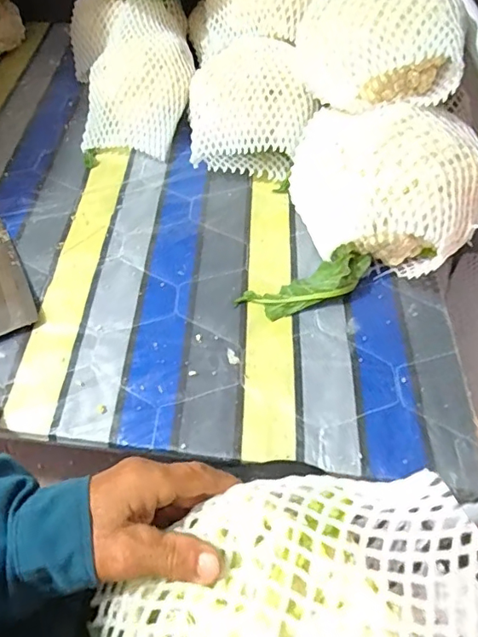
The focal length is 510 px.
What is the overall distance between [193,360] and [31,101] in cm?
51.3

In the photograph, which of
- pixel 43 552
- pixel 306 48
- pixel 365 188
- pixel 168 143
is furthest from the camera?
pixel 168 143

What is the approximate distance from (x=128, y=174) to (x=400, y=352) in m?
0.397

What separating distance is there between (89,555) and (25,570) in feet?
0.120

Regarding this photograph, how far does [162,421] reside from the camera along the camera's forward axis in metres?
0.494

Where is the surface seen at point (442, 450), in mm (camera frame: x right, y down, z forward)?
(179, 113, 510)

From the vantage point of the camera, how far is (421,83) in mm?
559

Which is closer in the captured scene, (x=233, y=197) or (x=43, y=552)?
(x=43, y=552)

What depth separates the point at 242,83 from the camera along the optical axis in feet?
2.012

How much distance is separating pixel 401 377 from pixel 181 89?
45.4 cm

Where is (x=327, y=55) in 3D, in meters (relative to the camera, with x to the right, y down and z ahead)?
(0.103, -0.302, 0.564)

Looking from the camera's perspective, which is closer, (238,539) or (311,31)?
(238,539)

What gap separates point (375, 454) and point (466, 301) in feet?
1.773

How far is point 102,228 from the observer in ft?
1.996

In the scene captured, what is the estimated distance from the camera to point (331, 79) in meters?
0.568

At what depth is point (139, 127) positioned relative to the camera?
660mm

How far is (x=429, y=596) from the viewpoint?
0.320 m

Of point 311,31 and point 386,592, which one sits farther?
point 311,31

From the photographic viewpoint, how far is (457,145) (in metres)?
0.547

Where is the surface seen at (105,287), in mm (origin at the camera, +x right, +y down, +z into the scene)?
(-153, -36, 569)

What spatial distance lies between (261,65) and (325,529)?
0.523 meters

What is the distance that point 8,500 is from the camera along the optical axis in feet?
1.090

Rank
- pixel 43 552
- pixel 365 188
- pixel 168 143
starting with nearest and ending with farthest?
pixel 43 552, pixel 365 188, pixel 168 143
